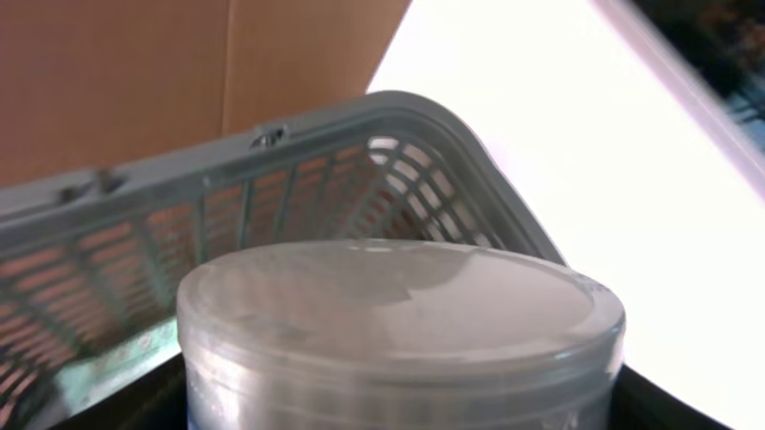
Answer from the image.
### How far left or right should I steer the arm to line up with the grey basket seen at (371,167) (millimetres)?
Left: 14 millimetres.

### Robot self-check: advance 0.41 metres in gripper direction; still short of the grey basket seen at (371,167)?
No.

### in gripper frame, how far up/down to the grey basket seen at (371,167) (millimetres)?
Down: 53 millimetres.

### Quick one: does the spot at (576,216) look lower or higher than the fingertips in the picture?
Higher.

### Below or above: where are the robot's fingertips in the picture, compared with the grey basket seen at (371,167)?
Below.

